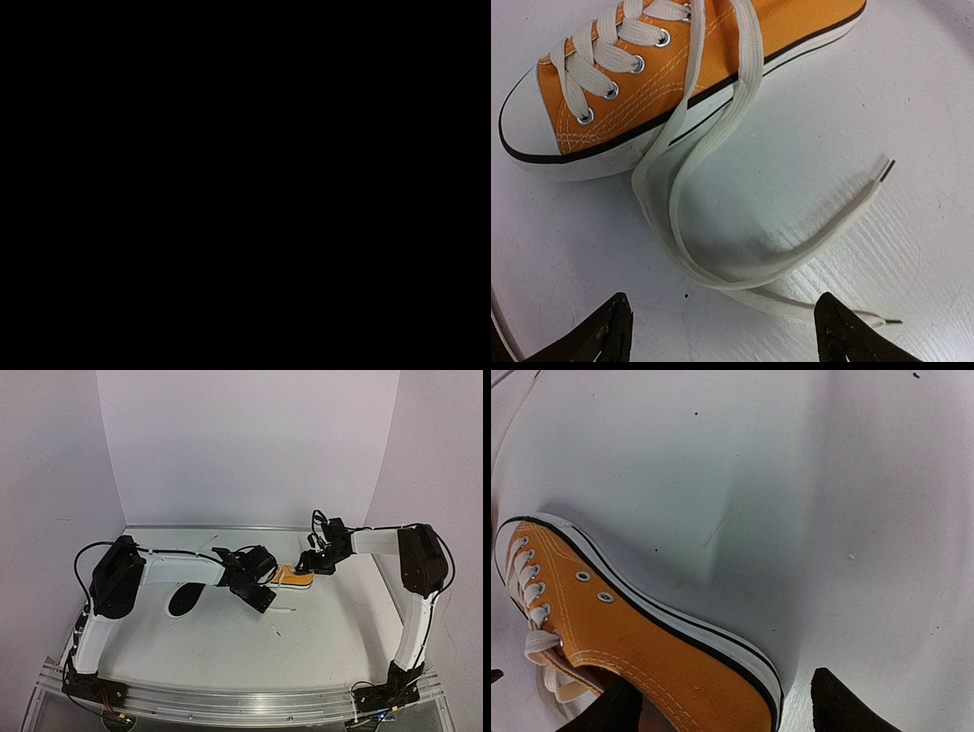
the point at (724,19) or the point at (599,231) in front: The point at (724,19).
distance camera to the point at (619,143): 114 millimeters.
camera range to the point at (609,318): 72 millimeters.
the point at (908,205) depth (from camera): 135 millimeters.
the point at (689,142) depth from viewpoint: 143 millimeters.
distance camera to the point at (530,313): 134 millimeters.
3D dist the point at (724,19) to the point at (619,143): 75 millimeters.
